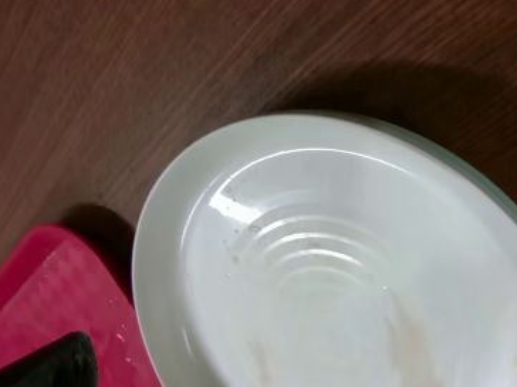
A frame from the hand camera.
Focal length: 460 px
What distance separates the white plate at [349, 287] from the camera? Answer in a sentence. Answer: The distance from the camera to the white plate at [349, 287] is 18.3 cm.
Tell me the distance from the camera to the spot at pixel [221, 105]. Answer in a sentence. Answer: The estimated depth of the spot at pixel [221, 105] from the camera is 20.2 cm.
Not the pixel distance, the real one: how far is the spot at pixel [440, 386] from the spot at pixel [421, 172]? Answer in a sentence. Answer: Measured in 3D, the distance from the spot at pixel [440, 386] to the spot at pixel [421, 172] is 9.2 cm.
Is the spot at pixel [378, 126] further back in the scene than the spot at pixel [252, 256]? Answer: no
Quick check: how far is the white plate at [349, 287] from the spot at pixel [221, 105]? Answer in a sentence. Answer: The real-world distance between the white plate at [349, 287] and the spot at pixel [221, 105] is approximately 9.4 cm.
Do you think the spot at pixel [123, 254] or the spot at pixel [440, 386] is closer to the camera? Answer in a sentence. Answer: Depth-wise, of the spot at pixel [123, 254] and the spot at pixel [440, 386], the nearer is the spot at pixel [440, 386].
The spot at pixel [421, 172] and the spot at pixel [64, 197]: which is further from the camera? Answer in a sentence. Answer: In this photo, of the spot at pixel [421, 172] and the spot at pixel [64, 197], the more distant one is the spot at pixel [64, 197].
